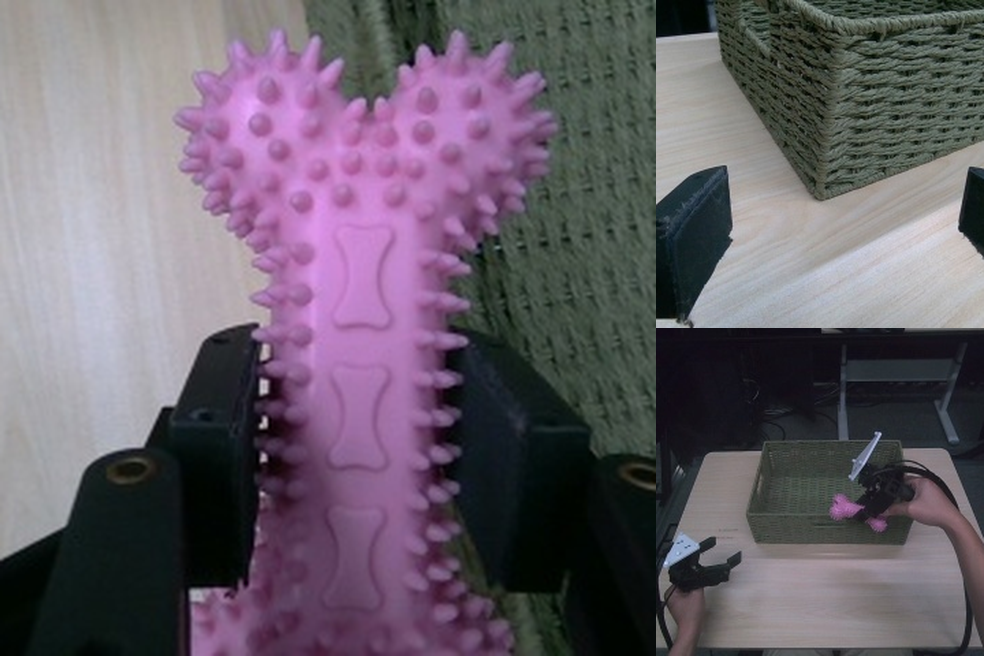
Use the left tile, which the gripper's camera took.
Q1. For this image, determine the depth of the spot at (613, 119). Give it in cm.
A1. Relative to the camera, the spot at (613, 119) sits at a depth of 28.2 centimetres.

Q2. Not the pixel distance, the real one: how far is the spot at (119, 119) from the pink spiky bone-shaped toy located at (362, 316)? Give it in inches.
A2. The distance separating the spot at (119, 119) and the pink spiky bone-shaped toy located at (362, 316) is roughly 10.2 inches.

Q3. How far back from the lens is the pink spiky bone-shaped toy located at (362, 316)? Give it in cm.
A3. The z-distance from the camera to the pink spiky bone-shaped toy located at (362, 316) is 7.5 centimetres.

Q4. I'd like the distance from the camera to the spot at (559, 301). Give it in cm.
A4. Along the camera's viewing axis, the spot at (559, 301) is 26.9 centimetres out.

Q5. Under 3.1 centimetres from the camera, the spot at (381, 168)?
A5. No

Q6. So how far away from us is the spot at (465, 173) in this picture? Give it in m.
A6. The spot at (465, 173) appears at a camera distance of 0.077 metres.

